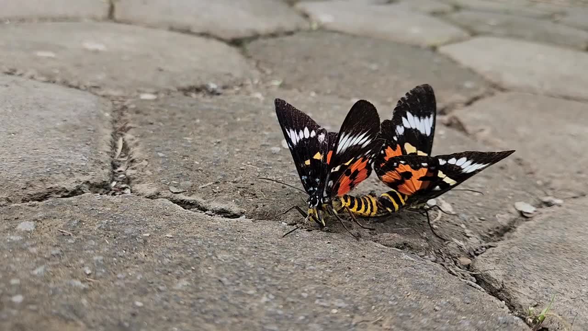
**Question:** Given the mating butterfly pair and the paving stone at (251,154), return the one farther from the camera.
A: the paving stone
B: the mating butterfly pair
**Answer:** A

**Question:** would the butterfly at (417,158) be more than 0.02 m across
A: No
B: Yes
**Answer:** B

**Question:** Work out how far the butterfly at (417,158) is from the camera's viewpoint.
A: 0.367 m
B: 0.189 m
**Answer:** B

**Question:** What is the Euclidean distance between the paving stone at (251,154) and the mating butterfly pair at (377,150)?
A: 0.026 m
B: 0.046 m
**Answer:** B

